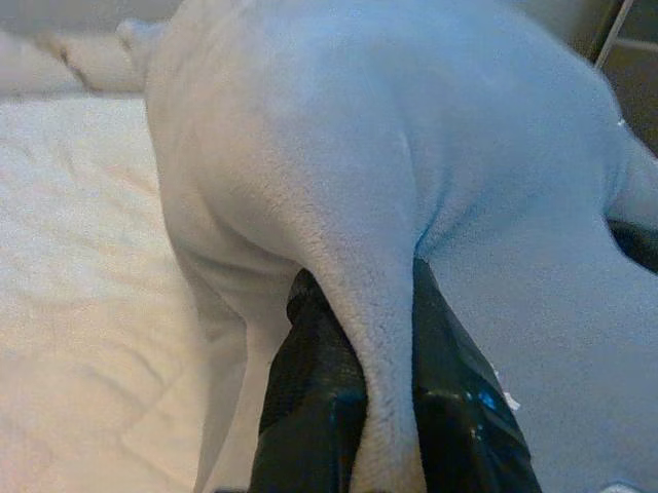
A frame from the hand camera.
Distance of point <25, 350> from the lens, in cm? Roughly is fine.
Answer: around 34 cm
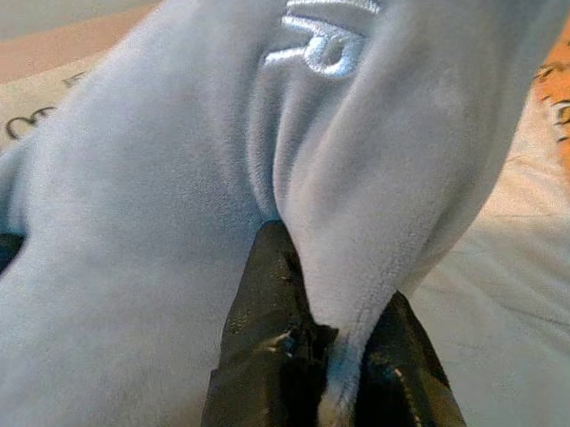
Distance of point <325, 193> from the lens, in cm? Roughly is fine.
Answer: around 7 cm
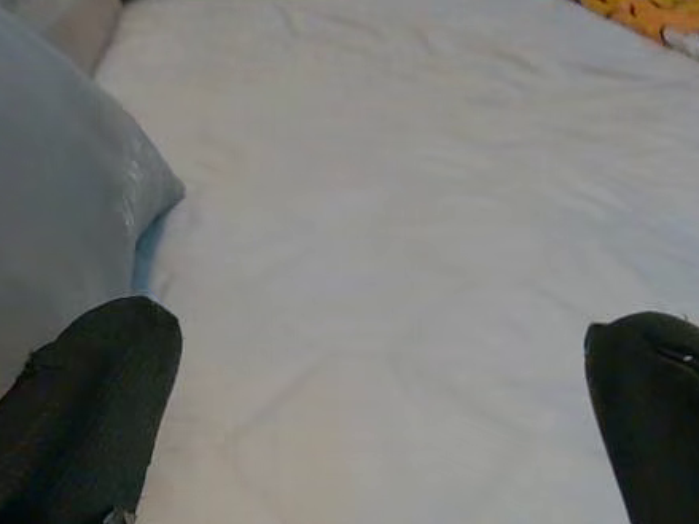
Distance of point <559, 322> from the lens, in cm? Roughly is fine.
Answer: around 40 cm
